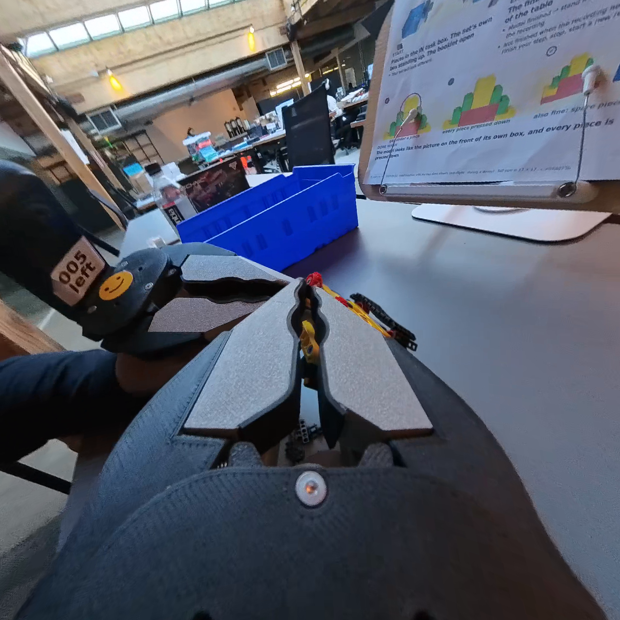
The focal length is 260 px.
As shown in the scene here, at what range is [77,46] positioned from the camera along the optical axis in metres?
4.829

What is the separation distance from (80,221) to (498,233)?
6702 mm

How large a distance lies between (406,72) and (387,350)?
400mm

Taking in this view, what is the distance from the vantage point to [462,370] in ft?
0.672

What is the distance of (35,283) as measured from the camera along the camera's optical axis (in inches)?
5.99

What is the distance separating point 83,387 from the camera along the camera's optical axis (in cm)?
24.9

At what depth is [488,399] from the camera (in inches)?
7.18

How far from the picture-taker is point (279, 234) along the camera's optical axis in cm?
39.5

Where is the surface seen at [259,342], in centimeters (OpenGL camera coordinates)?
(-1.8, -1.2, -9.2)

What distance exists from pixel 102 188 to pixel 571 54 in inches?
222.10

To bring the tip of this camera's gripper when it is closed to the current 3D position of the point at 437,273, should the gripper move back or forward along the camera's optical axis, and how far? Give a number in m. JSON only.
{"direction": "forward", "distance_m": 0.151}

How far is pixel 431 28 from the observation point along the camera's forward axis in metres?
0.295

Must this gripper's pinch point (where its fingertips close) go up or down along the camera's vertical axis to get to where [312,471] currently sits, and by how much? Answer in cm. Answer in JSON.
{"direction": "down", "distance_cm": 4.7}

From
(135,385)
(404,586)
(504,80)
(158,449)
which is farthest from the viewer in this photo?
(504,80)

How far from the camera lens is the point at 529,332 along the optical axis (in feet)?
0.692

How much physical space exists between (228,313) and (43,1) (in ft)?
19.068

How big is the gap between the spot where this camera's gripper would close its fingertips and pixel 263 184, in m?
0.470

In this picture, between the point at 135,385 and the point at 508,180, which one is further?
the point at 508,180

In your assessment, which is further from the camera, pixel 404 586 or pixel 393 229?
pixel 393 229

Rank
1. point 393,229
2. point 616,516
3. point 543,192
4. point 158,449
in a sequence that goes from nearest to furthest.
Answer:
point 158,449, point 616,516, point 543,192, point 393,229

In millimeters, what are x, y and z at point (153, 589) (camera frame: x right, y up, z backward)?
(-23, -41, -38)

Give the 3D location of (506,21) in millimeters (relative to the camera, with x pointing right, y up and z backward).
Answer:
(183, 269, -243)

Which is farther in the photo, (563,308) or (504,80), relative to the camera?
(504,80)

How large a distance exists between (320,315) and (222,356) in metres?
0.041

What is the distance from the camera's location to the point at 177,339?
0.152m

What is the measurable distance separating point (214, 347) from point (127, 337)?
0.111 metres

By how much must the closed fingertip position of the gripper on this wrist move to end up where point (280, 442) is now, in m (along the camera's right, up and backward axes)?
(-0.023, -0.120, -0.055)
